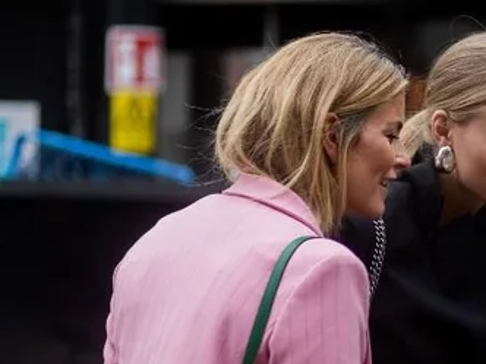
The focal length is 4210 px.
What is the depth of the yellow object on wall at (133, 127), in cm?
1809.4
